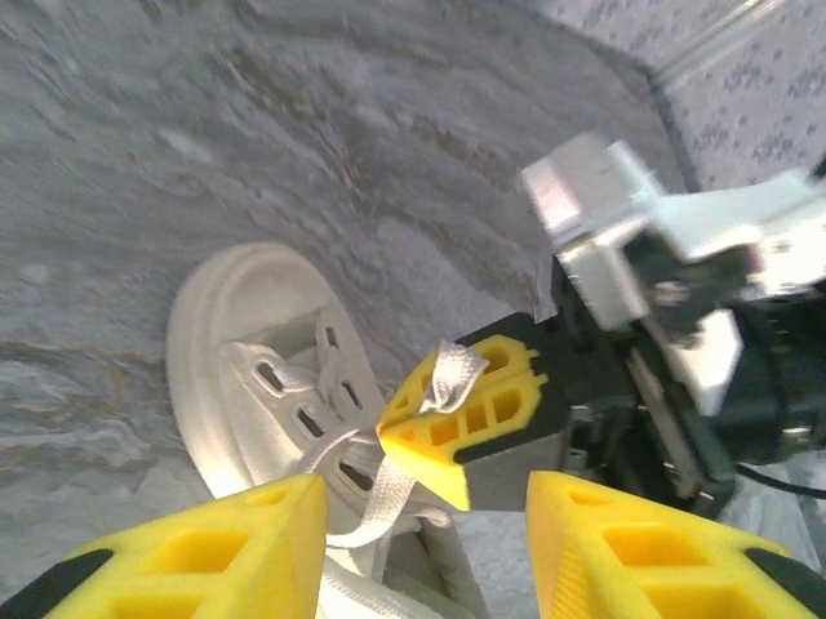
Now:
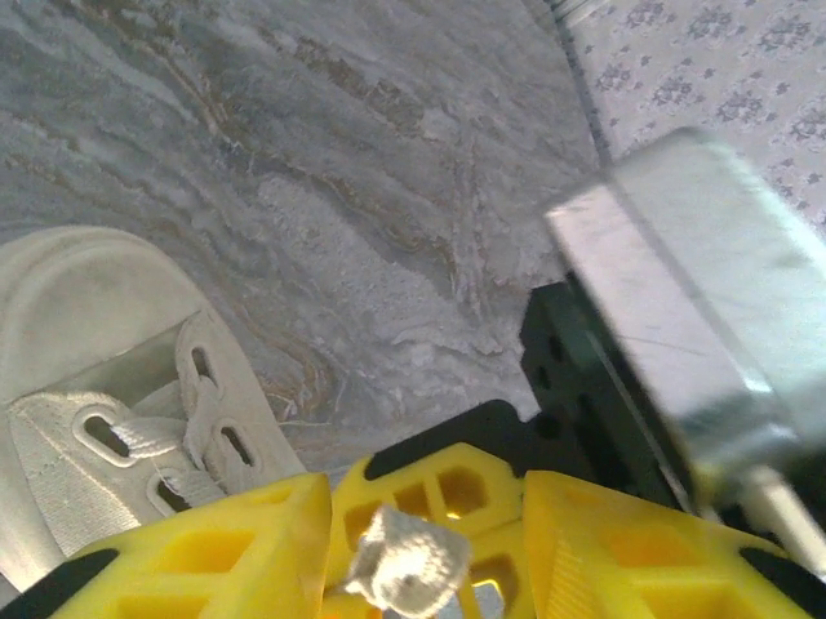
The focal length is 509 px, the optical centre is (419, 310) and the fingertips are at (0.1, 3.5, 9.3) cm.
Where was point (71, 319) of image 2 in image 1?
[256, 298]
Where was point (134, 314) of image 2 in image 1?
[292, 299]
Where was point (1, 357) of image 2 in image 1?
[216, 316]
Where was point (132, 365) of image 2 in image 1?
[288, 332]
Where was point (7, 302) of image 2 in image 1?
[221, 284]
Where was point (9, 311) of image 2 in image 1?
[222, 289]
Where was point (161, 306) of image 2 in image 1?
[309, 297]
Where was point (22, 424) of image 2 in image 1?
[223, 360]
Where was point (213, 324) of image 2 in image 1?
[340, 314]
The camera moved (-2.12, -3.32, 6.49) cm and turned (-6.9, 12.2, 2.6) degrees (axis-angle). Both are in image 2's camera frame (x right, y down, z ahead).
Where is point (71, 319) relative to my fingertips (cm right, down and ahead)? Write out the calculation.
Same point in image 1: (256, 298)
Lens distortion: small
With the camera's turn undone = (256, 298) rotated by (6.9, -12.2, -2.6) degrees = (121, 243)
Parallax in y = 243 − 319 = -76 px
Pixels from centre = 243 − 310 = -67 px
Depth = (focal length × move down − pixels from centre × move ahead) ÷ parallax = (509 × (-3.32) − (-67) × 6.49) ÷ (-76) = (-1689.88 − (-434.83)) ÷ (-76) = -1255.05 ÷ (-76) = 16.5 cm
Right of the camera = (x − centre x) × depth ÷ focal length = (71 − 419) × 16.5 ÷ 509 = -11.3 cm
Down from the camera = (y − centre y) × depth ÷ focal length = (319 − 310) × 16.5 ÷ 509 = 0.3 cm
From the fingertips = (right, down, depth) − fingertips = (-11.3, 0.3, 16.5) − (0.1, 3.5, 9.3) = (-11.4, -3.2, 7.2) cm
Between the fingers? no
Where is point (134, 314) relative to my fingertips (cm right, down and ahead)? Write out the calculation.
Same point in image 1: (292, 299)
Lens distortion: small
With the camera's turn undone = (292, 299) rotated by (6.9, -12.2, -2.6) degrees = (165, 242)
Parallax in y = 242 − 314 = -72 px
Pixels from centre = 242 − 310 = -68 px
Depth = (focal length × move down − pixels from centre × move ahead) ÷ parallax = (509 × (-3.32) − (-68) × 6.49) ÷ (-72) = (-1689.88 − (-441.32)) ÷ (-72) = -1248.56 ÷ (-72) = 17.3 cm
Right of the camera = (x − centre x) × depth ÷ focal length = (134 − 419) × 17.3 ÷ 509 = -9.7 cm
Down from the camera = (y − centre y) × depth ÷ focal length = (314 − 310) × 17.3 ÷ 509 = 0.1 cm
From the fingertips = (right, down, depth) − fingertips = (-9.7, 0.1, 17.3) − (0.1, 3.5, 9.3) = (-9.8, -3.4, 8.0) cm
Between the fingers? no
